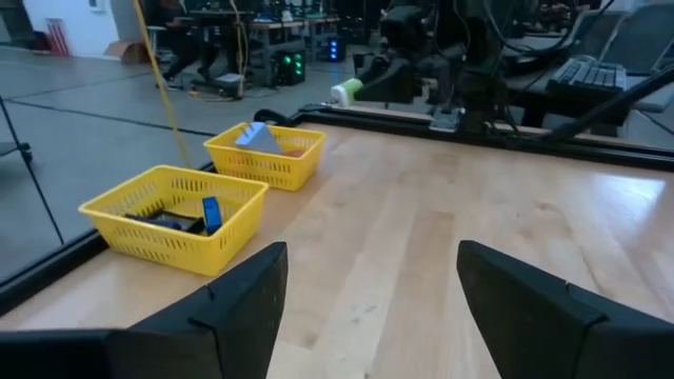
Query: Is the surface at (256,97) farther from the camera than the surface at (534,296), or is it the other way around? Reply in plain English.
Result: That's the surface at (256,97).
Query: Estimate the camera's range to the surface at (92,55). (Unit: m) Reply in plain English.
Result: Depth: 5.72 metres.
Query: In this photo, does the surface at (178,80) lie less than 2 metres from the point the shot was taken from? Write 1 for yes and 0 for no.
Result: 0
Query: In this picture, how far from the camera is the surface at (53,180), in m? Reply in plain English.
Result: It's roughly 2.27 metres from the lens.
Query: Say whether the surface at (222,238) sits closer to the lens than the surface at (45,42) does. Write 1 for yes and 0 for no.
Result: 1
